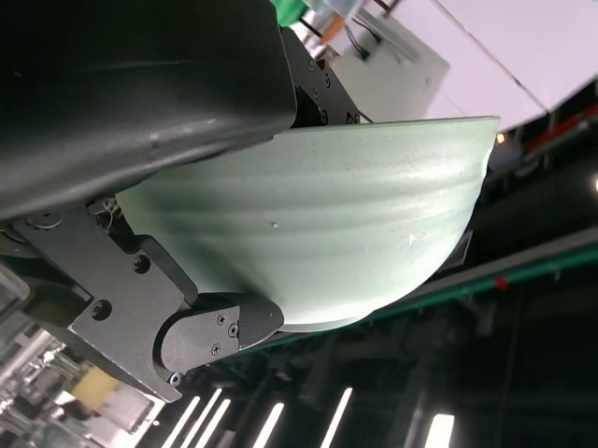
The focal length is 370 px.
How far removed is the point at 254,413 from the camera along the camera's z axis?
181.61 inches

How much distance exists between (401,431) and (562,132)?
2975 millimetres

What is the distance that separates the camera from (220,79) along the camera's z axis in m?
0.08

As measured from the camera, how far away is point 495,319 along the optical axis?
2.80m

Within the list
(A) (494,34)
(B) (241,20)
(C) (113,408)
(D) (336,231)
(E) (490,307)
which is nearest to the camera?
(B) (241,20)

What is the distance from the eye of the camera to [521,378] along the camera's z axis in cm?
238.3

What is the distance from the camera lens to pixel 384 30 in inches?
47.17

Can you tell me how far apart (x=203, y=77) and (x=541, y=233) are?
3514 mm

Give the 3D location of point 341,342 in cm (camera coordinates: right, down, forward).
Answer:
(40.8, 134.3, 417.9)

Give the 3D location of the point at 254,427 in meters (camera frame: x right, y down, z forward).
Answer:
(-0.618, 2.464, 4.397)

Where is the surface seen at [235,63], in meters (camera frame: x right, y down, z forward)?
(-0.017, -0.038, 0.087)

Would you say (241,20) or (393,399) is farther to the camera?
(393,399)

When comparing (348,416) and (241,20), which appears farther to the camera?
(348,416)

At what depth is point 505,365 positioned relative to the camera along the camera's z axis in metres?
2.52

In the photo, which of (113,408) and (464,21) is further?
(464,21)

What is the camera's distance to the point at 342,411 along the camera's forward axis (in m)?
3.45

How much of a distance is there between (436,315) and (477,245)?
780 mm

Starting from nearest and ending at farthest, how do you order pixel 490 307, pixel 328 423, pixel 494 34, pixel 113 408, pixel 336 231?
pixel 336 231, pixel 113 408, pixel 494 34, pixel 490 307, pixel 328 423

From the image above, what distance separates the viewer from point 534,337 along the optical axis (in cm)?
247.9

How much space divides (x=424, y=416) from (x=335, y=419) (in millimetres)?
996

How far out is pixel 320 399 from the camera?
12.486ft

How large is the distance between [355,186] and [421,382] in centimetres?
327.2

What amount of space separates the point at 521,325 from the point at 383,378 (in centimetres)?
130.0
